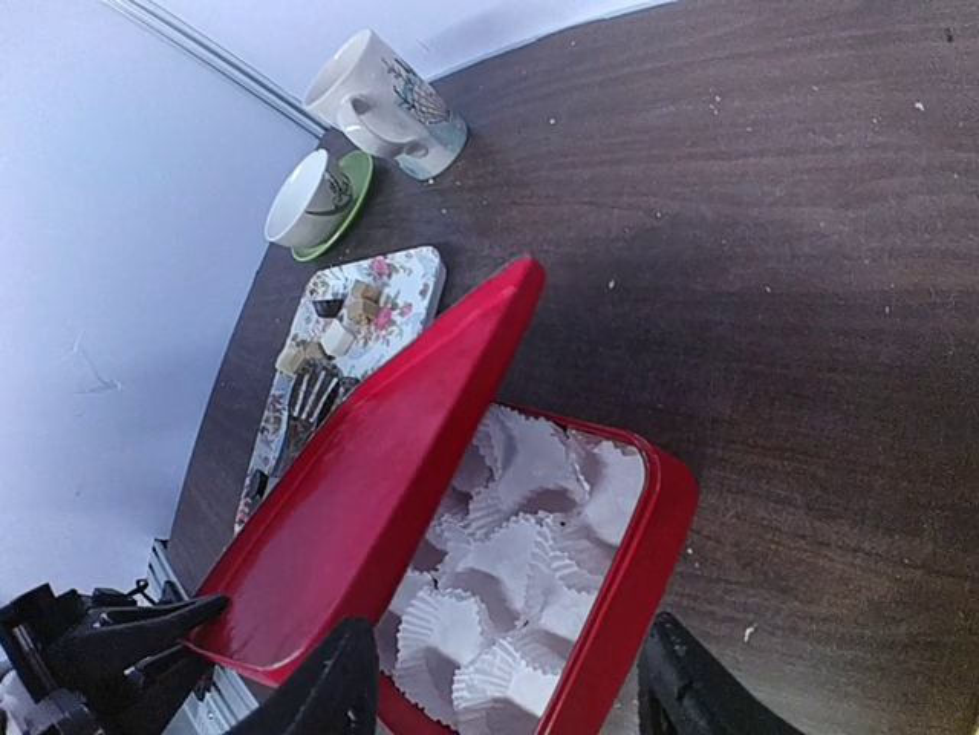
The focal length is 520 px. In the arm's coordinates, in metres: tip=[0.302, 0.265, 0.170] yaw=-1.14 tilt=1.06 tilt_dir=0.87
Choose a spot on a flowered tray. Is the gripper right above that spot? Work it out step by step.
Flowered tray: pixel (409, 276)
Going straight down, the gripper lands at: (719, 614)
Gap right in the picture: about -0.207 m
Gap up in the picture: about 0.278 m
Picture right, in the arm's axes = (cos(yaw), sin(yaw)) = (cos(-1.14), sin(-1.14)) = (0.418, -0.909)
Picture up, in the arm's axes = (-sin(yaw), cos(yaw)) = (0.909, 0.418)
Move = gap right * picture right + gap up * picture up = -0.207 * (0.418, -0.909) + 0.278 * (0.909, 0.418) = (0.166, 0.304) m
Target = tip + move = (0.302, 0.265) + (0.166, 0.304) = (0.468, 0.569) m
Length of the move = sqrt(0.166^2 + 0.304^2) = 0.346 m
Lined up (within 0.02 m)? 0.346 >= 0.02, so no
